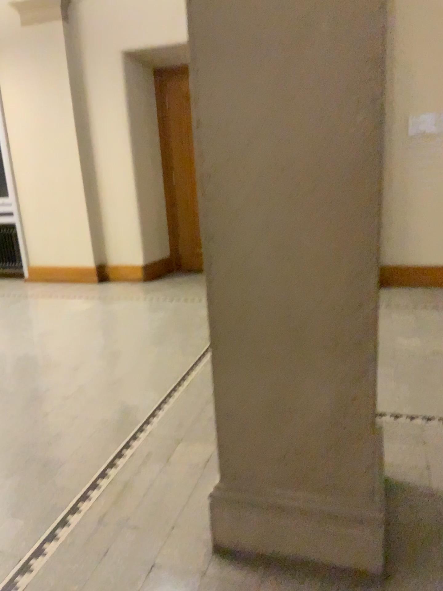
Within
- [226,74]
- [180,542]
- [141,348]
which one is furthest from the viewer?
[141,348]

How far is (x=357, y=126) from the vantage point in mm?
1346

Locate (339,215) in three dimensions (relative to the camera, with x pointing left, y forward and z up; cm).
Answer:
(-34, 142, 21)

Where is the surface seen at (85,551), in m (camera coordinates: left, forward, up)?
(0.52, 1.89, -1.01)

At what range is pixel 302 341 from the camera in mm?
1550

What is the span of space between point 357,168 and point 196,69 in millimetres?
548

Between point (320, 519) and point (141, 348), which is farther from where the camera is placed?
point (141, 348)

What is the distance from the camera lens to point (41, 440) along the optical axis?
270 cm

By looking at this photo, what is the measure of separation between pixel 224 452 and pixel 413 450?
118 cm

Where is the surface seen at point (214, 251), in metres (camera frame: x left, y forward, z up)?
(0.02, 1.57, 0.12)

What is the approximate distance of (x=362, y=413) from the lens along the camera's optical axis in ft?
5.08

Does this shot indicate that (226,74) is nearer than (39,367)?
Yes

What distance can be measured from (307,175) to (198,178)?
0.33m

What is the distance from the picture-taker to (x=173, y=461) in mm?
2445

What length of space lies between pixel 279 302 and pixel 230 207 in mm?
330

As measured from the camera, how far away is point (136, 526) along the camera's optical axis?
6.61 ft

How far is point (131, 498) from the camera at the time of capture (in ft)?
7.18

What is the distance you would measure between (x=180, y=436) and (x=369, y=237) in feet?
5.58

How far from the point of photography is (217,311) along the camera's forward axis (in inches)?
63.4

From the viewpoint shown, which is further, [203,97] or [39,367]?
[39,367]

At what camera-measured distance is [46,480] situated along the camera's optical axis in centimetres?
235

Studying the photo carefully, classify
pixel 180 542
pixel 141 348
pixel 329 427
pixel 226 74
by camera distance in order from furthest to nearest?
1. pixel 141 348
2. pixel 180 542
3. pixel 329 427
4. pixel 226 74

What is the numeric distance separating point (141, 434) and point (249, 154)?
5.94 feet
